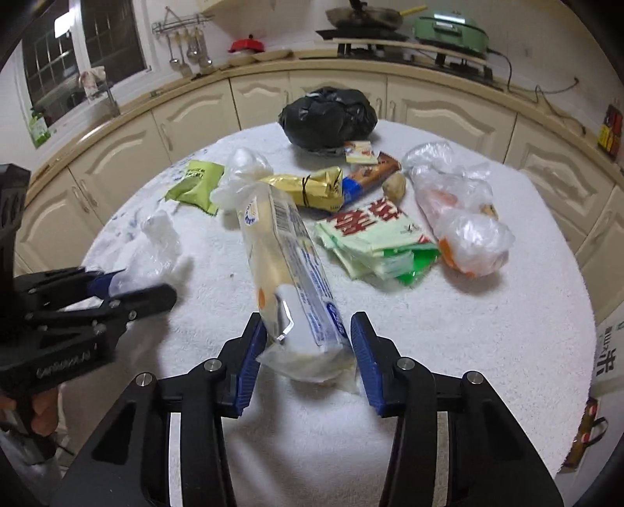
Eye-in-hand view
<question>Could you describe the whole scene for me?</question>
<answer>A round table with a white cover stands in a kitchen, holding a long bread packet, several snack packets, and some plastic bags, one of them black. Behind it, a curved counter with cream cabinets runs along the wall, with a stove, pans and hanging utensils. Black gripper fingers with blue inner pads reach in from the front, and another gripper is at the left.</answer>
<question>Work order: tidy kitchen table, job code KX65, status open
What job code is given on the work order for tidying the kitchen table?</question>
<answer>The job code on the work order is KX65.</answer>
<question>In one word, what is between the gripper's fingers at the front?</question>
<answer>Bread</answer>
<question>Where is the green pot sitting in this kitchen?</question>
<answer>The green pot is on the stove at the back of the kitchen, next to a frying pan.</answer>
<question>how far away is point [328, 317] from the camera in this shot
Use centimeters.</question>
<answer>Somewhere near 10.6 centimeters.</answer>
